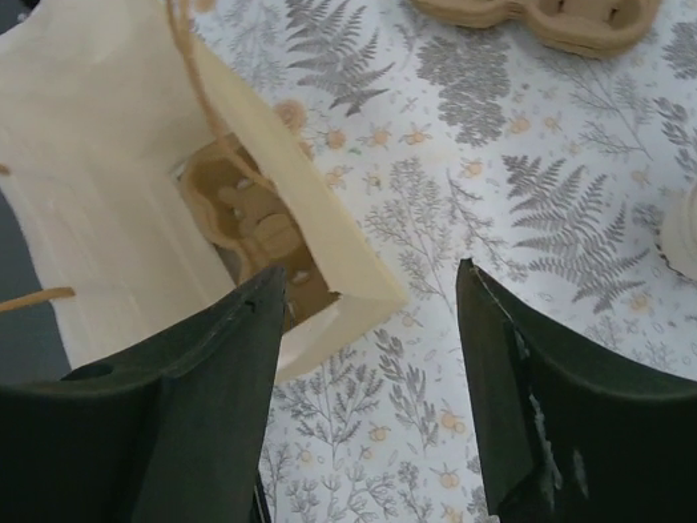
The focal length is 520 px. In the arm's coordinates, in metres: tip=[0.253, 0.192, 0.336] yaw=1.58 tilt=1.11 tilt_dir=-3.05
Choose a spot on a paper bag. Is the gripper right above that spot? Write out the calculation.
Paper bag: pixel (77, 100)
Spot straight below the gripper: (439, 313)
Error right in the image ≈ -0.204 m
Error up in the image ≈ 0.121 m
Image right, in the arm's axes = (cos(yaw), sin(yaw)) = (cos(1.58), sin(1.58)) = (-0.009, 1.000)
Image up, in the arm's axes = (-sin(yaw), cos(yaw)) = (-1.000, -0.009)
Move = error right · image right + error up · image up = -0.204 · (-0.009, 1.000) + 0.121 · (-1.000, -0.009) = (-0.119, -0.205) m
Target = tip + move = (0.253, 0.192) + (-0.119, -0.205) = (0.134, -0.013) m
Distance to move = √((-0.119)² + (-0.205)²) = 0.237 m
Lined up (within 0.02 m)? 0.237 ≥ 0.02, so no
